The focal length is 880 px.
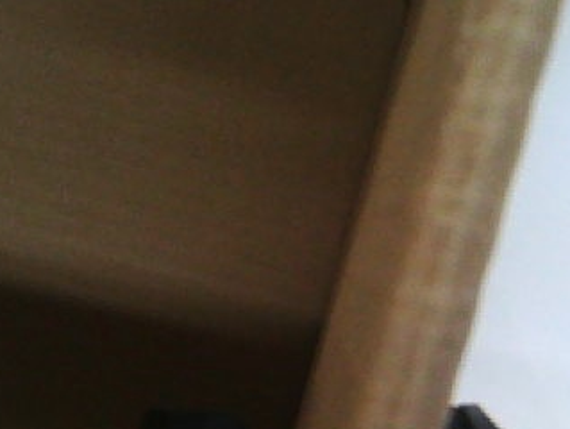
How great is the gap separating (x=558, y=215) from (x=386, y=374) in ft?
1.332

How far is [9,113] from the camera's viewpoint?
32.6 centimetres

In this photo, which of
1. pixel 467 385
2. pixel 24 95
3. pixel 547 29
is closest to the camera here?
pixel 547 29

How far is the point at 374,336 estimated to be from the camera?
65 mm

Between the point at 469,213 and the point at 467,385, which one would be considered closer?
the point at 469,213

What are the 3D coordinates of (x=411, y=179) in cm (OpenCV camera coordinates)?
(0.9, -0.3, 6.5)

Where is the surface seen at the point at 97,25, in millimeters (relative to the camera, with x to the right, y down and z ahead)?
(-67, -68, 326)

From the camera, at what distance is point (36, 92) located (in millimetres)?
326

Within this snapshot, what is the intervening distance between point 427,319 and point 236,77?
268 mm

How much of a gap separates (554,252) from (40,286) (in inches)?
9.87

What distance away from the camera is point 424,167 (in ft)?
0.205

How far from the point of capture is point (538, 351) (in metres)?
0.427

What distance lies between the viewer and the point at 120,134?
0.323 metres

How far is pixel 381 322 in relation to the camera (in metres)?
0.064

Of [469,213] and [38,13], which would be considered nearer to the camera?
[469,213]

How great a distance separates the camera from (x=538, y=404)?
41.9 centimetres

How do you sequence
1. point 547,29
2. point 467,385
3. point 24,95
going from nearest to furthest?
1. point 547,29
2. point 24,95
3. point 467,385

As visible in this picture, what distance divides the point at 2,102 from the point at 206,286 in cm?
10.0

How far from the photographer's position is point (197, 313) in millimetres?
313

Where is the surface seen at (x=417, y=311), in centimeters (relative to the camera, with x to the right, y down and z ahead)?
(0.9, 0.7, 6.1)

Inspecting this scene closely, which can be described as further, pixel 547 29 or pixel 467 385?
pixel 467 385
